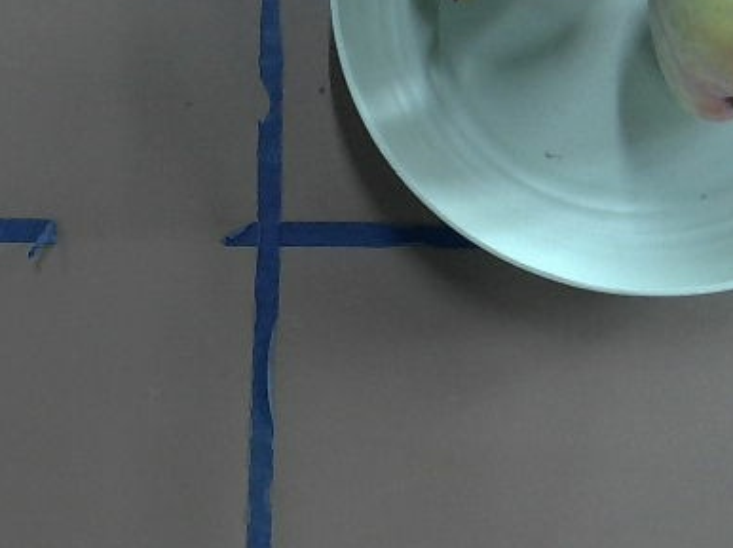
The distance between the camera and the spot at column 202, row 323 comes out to 355 millimetres.
Relative to the camera, the spot at column 488, row 249 sits at a depth of 313 millimetres.
The spot at column 8, row 145 is at a depth of 363 millimetres.
The camera is separated from the spot at column 35, row 306 by 362 millimetres.
The actual distance between the spot at column 357, row 78 and the spot at column 202, row 323 is close to 117 millimetres.
The actual distance between the spot at column 8, row 145 and the spot at column 35, row 306 is close to 69 millimetres.
Seen from the camera, the spot at column 680, row 340 lies at a depth of 337 millimetres.
